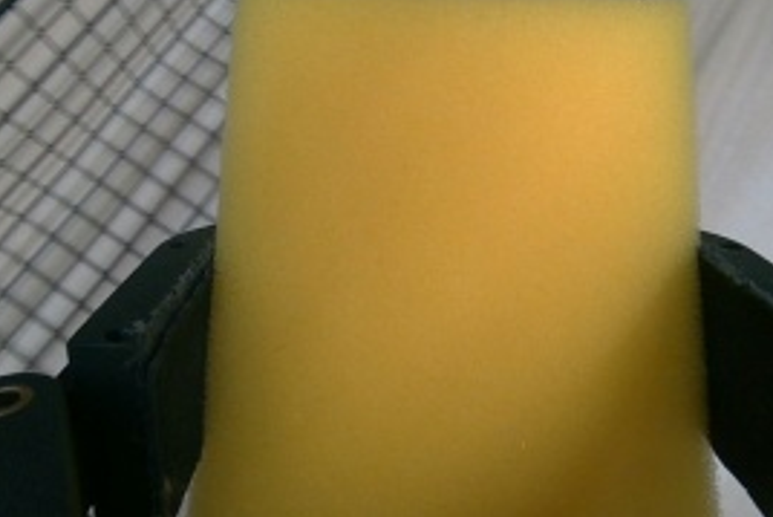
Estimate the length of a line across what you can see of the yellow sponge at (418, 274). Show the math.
Real size: about 6.4 cm
Endpoints: (217, 274), (693, 274)
Size in the image = 693 - 217 = 476 px
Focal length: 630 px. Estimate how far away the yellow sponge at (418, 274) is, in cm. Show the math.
Distance = focal length * real size / size in the image = 630 * 6.4 / 476 = 8.5 cm
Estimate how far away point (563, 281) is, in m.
0.08
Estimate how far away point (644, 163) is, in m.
0.08
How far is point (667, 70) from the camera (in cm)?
8.7
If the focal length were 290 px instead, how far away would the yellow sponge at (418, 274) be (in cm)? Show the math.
Distance = focal length * real size / size in the image = 290 * 6.4 / 476 = 3.9 cm
